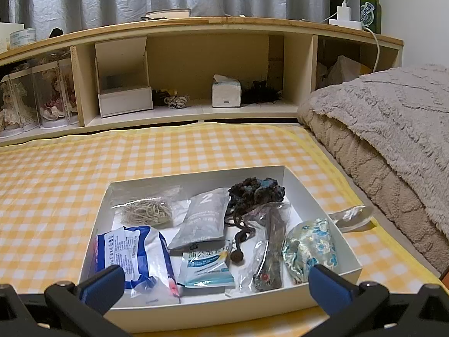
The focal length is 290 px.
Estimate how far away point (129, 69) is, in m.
0.901
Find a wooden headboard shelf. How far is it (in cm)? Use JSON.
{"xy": [174, 24], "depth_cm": 67.9}
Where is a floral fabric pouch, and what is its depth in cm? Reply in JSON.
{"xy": [310, 248], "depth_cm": 32.8}
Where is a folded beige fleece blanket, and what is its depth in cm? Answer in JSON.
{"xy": [424, 129], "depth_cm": 40.6}
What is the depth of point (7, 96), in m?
0.759
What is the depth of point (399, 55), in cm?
78.5
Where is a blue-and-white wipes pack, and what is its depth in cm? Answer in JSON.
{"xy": [132, 256], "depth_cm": 32.2}
